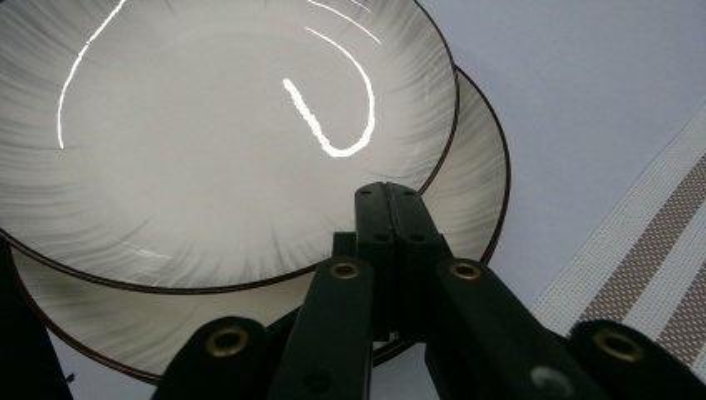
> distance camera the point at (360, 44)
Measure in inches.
Roughly 7.7 in from the viewpoint.
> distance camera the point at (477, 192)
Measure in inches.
Roughly 5.0 in from the viewpoint.
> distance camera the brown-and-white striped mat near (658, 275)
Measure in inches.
Roughly 5.7 in from the viewpoint.
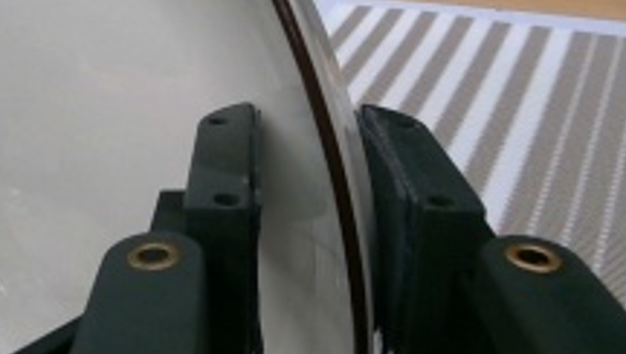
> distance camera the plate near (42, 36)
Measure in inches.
Roughly 5.7 in from the viewpoint.
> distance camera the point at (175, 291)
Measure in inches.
Roughly 2.5 in from the viewpoint.
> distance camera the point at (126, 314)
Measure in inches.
Roughly 2.4 in from the viewpoint.
